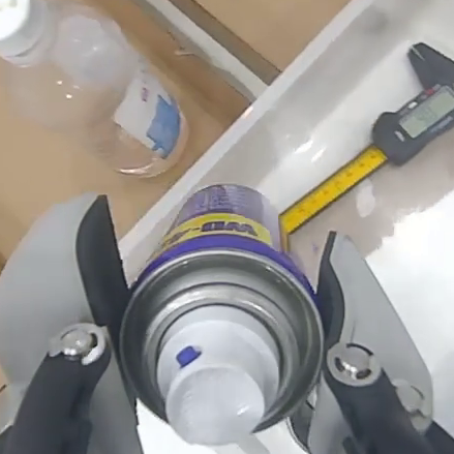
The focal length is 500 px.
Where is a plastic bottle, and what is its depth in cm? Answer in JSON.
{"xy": [74, 76], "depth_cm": 23.9}
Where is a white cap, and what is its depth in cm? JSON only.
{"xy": [216, 367], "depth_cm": 9.2}
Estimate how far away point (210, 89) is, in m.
0.337
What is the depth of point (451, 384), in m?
0.311
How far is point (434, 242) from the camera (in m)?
0.327
